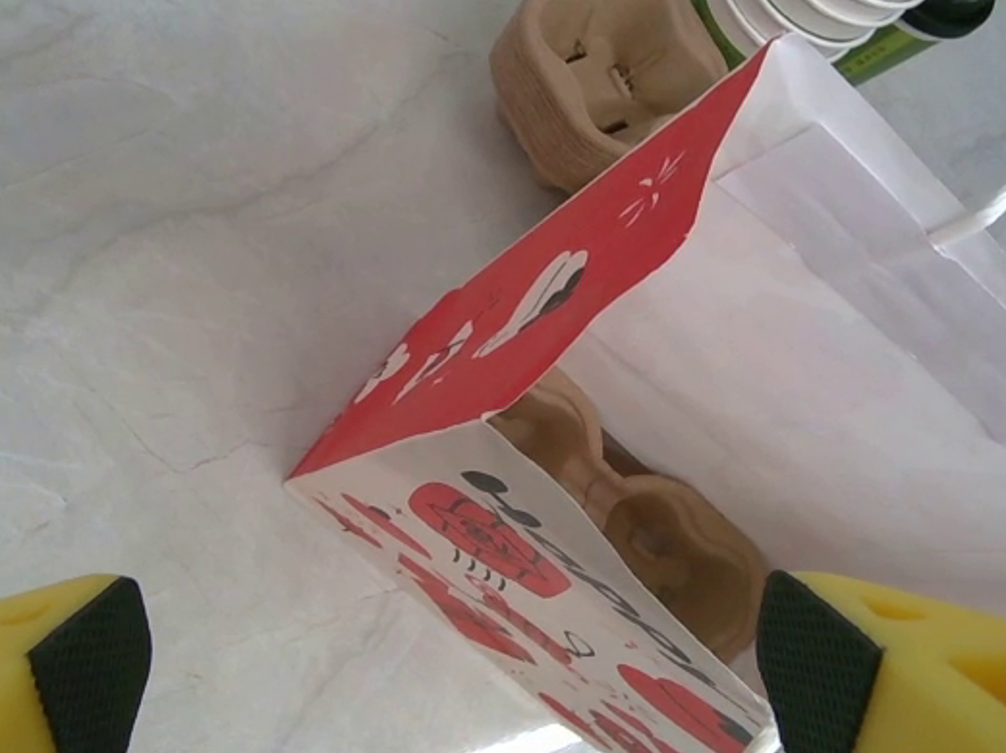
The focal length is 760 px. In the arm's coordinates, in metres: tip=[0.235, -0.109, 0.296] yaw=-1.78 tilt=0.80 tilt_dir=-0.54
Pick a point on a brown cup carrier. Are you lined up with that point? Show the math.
Brown cup carrier: pixel (605, 53)
Spot straight below the gripper: (257, 571)
Gap right in the picture: about 0.166 m
Gap up in the picture: about 0.270 m
Picture right, in the arm's axes = (cos(yaw), sin(yaw)) = (cos(-1.78), sin(-1.78)) = (-0.208, -0.978)
Picture up, in the arm's axes = (-sin(yaw), cos(yaw)) = (0.978, -0.208)
Move = gap right * picture right + gap up * picture up = 0.166 * (-0.208, -0.978) + 0.270 * (0.978, -0.208) = (0.230, -0.219) m
New position = tip + move = (0.235, -0.109) + (0.230, -0.219) = (0.465, -0.328) m
Distance to move = sqrt(0.230^2 + (-0.219)^2) = 0.318 m
Lined up (within 0.02 m)? 0.318 >= 0.02, so no
